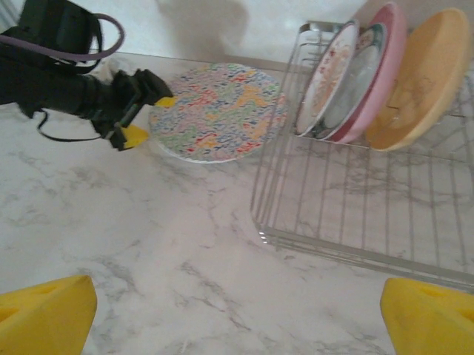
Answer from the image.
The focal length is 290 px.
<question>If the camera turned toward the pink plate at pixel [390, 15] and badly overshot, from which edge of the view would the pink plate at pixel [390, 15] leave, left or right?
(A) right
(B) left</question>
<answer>(B)</answer>
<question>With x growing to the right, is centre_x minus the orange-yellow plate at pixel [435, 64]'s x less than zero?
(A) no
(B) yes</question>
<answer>(B)</answer>
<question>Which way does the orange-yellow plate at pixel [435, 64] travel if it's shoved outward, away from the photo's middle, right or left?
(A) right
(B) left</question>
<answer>(A)</answer>
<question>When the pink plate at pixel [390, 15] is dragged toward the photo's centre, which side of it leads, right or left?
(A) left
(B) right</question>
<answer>(A)</answer>
